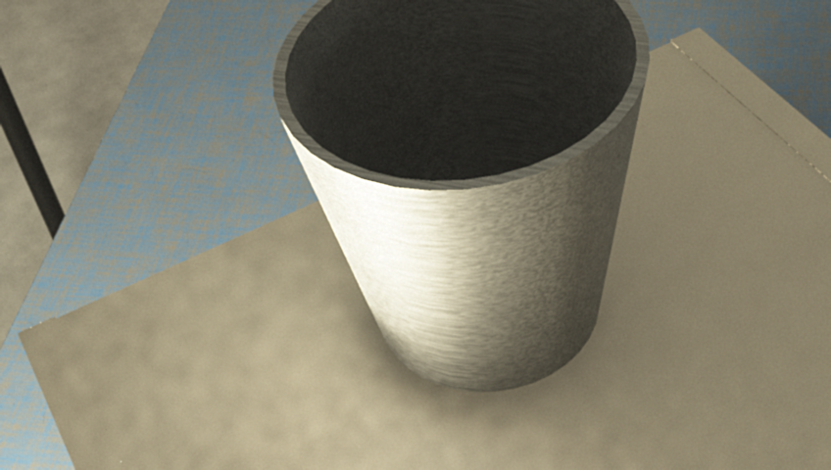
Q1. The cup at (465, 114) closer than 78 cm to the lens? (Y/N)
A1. Y

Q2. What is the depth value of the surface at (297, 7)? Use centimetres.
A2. Close to 122.3 cm.

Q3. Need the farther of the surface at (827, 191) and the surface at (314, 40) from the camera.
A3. The surface at (827, 191) is the farther one.

